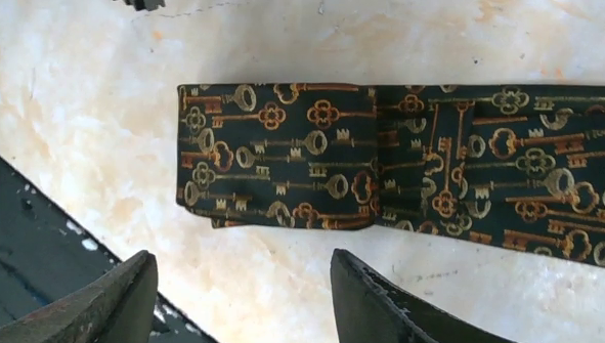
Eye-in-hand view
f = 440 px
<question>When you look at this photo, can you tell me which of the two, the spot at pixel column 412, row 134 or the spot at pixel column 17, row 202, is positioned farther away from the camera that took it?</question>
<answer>the spot at pixel column 17, row 202</answer>
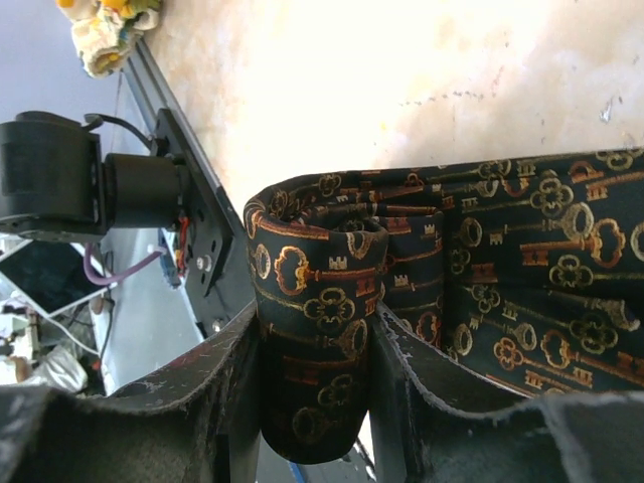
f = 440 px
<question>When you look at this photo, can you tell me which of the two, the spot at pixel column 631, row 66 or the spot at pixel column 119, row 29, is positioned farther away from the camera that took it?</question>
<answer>the spot at pixel column 119, row 29</answer>
